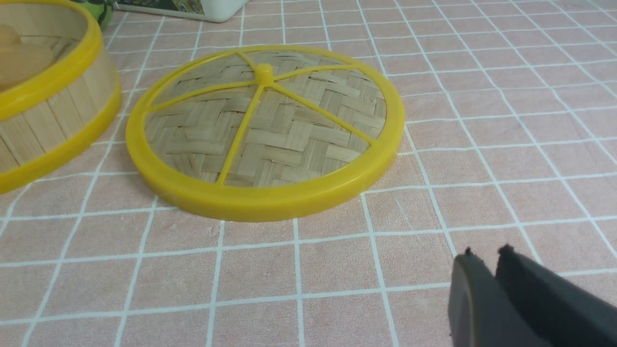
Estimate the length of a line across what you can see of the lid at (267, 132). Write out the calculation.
Actual span ≈ 20.9 cm
Edges: (127, 138), (402, 128)
Span in pixels = √((402 − 127)² + (138 − 128)²) = 275 px
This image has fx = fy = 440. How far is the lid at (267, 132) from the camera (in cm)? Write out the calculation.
Depth = focal length × actual span ÷ span in pixels = 440 × 20.9 ÷ 275 = 33.4 cm
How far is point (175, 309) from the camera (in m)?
0.244
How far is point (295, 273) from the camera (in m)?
0.259
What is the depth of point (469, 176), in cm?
31.9
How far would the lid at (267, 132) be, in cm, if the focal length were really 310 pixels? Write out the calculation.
Depth = focal length × actual span ÷ span in pixels = 310 × 20.9 ÷ 275 = 23.6 cm
